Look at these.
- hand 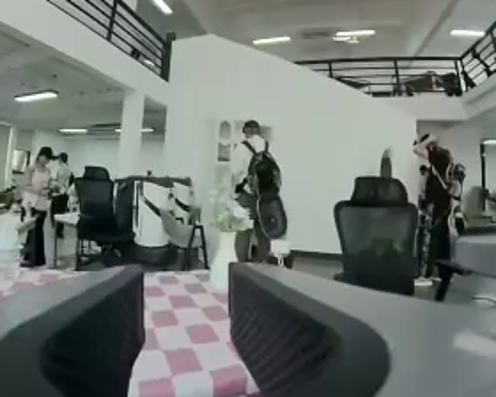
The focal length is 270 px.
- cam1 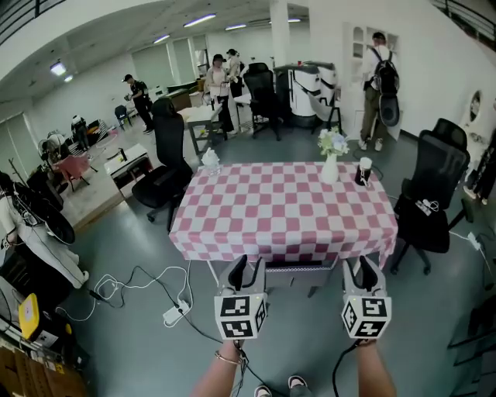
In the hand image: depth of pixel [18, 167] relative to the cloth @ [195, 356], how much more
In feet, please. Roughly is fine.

Approx. 12 feet

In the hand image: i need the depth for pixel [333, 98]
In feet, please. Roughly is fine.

Approx. 12 feet

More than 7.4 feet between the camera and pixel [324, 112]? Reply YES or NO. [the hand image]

YES

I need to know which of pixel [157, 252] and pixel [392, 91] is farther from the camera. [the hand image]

Pixel [392, 91]

